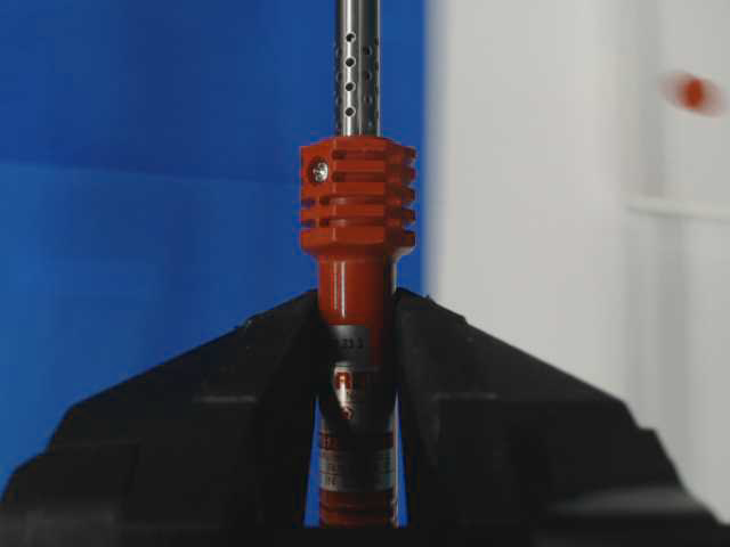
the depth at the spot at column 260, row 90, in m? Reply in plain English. It's about 0.343 meters away.
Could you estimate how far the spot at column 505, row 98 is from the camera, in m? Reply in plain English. The spot at column 505, row 98 sits about 0.335 meters away.
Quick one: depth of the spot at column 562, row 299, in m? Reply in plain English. That's 0.311 meters.
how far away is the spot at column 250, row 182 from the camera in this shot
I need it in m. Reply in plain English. The camera is 0.331 meters from the spot at column 250, row 182.
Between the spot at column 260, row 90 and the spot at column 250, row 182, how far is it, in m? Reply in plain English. About 0.046 meters, straight-line.
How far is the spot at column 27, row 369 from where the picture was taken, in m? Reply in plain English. Roughly 0.310 meters from the viewpoint.
